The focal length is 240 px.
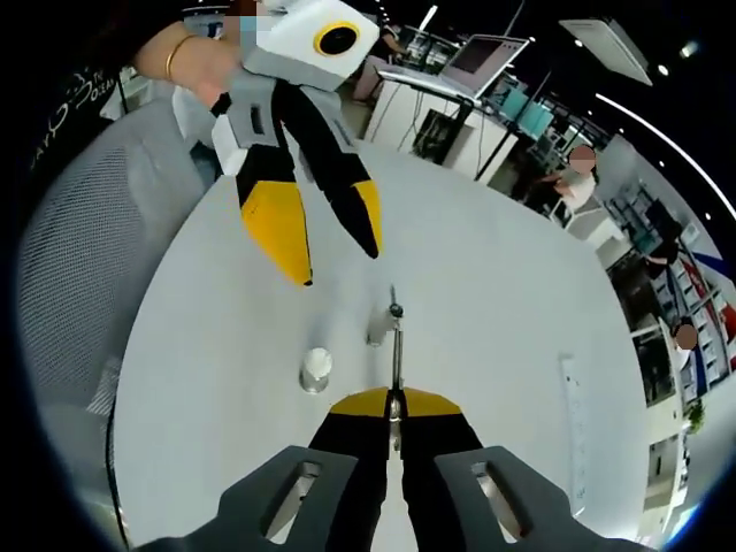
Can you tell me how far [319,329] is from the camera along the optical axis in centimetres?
22.2

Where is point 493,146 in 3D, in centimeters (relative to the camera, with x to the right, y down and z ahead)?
(91.1, -110.4, 164.8)

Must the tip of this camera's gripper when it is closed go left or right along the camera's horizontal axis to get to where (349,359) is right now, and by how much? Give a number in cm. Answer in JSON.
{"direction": "left", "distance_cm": 3.6}

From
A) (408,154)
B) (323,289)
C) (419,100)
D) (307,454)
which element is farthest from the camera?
(419,100)

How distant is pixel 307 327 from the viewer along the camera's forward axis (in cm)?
22.0

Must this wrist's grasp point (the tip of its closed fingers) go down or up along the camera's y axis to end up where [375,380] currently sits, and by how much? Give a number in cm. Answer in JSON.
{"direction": "down", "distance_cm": 3.1}

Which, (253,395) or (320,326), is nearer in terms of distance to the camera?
(253,395)

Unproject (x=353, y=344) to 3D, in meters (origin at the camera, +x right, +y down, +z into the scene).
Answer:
(-0.029, 0.061, 0.226)

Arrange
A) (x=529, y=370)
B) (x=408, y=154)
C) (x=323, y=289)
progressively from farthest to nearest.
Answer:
(x=408, y=154) → (x=529, y=370) → (x=323, y=289)

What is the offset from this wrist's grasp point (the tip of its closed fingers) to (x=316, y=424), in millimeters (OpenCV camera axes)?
(-60, 59, 47)

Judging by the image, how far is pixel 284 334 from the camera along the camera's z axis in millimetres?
208

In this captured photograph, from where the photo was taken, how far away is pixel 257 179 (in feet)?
0.256

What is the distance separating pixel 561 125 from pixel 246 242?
586.0 cm

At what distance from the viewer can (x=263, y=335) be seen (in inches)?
7.86

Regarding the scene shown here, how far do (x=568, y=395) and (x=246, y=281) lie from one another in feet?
1.560

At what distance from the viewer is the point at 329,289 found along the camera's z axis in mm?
250

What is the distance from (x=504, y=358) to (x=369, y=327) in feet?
0.590

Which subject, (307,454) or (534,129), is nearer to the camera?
(307,454)

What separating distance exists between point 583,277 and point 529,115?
138.6cm

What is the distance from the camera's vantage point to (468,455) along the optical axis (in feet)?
0.169

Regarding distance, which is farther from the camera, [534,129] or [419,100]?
[419,100]

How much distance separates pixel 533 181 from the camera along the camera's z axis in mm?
1877

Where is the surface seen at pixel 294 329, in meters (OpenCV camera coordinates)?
(-0.083, 0.046, 0.214)

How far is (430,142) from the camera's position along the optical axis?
228.1 centimetres

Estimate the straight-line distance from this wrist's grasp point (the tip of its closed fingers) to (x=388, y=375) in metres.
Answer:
0.097

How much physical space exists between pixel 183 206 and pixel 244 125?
0.857 feet

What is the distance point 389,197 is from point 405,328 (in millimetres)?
223
